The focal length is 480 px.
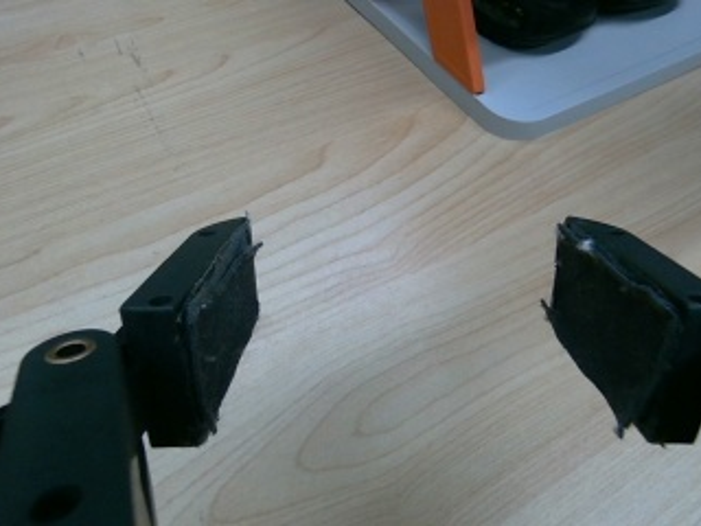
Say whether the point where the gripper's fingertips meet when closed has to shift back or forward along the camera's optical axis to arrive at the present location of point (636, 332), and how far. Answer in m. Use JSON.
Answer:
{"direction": "back", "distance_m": 0.029}

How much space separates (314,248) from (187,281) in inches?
4.86

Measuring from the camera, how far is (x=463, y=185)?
0.223 metres

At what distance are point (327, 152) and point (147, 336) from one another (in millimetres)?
176

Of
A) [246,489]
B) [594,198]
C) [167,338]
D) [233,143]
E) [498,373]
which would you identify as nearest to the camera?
[167,338]

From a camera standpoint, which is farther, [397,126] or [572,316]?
[397,126]

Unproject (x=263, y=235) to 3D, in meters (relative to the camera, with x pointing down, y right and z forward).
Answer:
(-0.012, -0.037, 0.207)

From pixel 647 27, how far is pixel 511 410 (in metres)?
0.266

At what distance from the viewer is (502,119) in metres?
0.236

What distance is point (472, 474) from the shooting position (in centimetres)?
15.1

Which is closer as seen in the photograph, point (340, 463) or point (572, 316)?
point (572, 316)

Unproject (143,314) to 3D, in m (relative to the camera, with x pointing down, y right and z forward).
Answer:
(0.008, -0.031, 0.072)

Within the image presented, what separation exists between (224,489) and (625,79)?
27.7cm

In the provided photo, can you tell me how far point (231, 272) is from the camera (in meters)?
0.092

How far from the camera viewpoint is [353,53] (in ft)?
0.932

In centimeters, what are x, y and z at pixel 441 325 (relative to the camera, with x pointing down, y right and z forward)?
(2.4, 3.5, 18.2)

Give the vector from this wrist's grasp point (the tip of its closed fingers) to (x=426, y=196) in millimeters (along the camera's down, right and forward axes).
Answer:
(-26, 25, 112)

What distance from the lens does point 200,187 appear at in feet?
0.730

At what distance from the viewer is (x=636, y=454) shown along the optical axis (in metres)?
0.154

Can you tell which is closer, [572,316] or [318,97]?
[572,316]

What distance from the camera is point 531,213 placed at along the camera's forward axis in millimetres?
213

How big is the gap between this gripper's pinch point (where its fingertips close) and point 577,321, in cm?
4.2

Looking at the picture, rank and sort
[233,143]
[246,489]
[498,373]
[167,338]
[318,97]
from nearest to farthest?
1. [167,338]
2. [246,489]
3. [498,373]
4. [233,143]
5. [318,97]

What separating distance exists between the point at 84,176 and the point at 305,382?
0.483 feet

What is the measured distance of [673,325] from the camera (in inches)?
2.75

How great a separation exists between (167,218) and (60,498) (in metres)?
0.175

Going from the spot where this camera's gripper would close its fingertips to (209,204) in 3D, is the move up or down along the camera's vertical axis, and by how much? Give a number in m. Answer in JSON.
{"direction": "up", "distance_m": 0.021}
